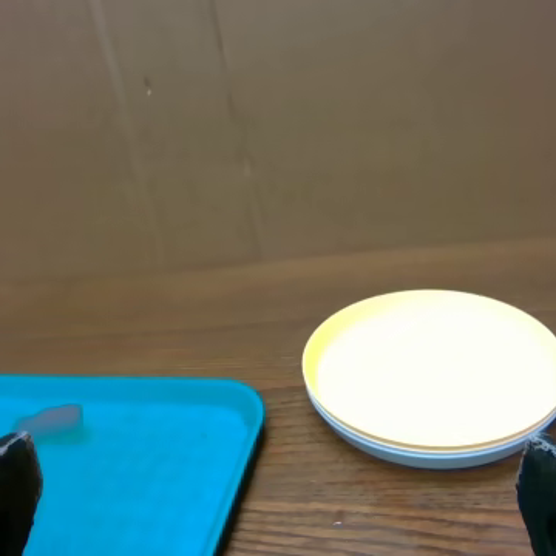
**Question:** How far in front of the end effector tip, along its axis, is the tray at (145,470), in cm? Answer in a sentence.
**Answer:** In the pointing direction, the distance still to close between the jaws and the tray at (145,470) is 19.0 centimetres.

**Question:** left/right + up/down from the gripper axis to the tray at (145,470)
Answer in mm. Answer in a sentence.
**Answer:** To line the gripper up with the tray at (145,470) in its own frame, it should move 93 millimetres to the left and 198 millimetres down.

